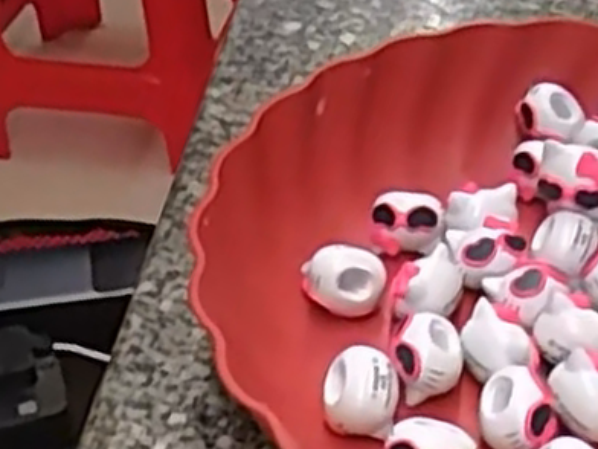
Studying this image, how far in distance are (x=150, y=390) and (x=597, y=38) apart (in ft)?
0.70

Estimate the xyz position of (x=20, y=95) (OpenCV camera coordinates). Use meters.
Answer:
(-0.444, -0.205, 1.782)

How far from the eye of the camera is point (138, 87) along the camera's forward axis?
5.695 ft

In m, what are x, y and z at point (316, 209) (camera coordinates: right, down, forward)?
(0.006, -0.005, 0.371)

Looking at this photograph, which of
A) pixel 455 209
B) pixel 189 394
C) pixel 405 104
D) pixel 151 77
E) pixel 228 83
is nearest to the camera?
pixel 189 394

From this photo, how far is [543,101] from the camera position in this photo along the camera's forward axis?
1.312 ft

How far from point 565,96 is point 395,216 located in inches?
3.47

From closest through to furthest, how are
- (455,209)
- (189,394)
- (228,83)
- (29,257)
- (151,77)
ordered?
(189,394) < (455,209) < (228,83) < (29,257) < (151,77)

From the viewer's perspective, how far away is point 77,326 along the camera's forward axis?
2.209ft

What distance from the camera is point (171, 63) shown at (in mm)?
1758

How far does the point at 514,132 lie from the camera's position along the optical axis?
41.1 cm

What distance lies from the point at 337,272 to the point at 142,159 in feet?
4.88

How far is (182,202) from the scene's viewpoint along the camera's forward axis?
0.42 meters

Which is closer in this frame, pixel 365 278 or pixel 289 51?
pixel 365 278

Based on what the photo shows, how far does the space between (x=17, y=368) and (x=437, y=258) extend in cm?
36.8

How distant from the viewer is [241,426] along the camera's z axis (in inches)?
12.71

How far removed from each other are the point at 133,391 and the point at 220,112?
0.524 ft

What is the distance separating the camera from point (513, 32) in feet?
1.33

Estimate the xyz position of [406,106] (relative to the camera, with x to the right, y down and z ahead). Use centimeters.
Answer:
(4.1, -4.5, 40.5)

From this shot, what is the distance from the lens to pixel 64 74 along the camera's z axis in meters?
1.76

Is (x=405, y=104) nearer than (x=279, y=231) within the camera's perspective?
No

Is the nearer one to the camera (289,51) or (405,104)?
(405,104)

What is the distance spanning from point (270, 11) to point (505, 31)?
15.5cm
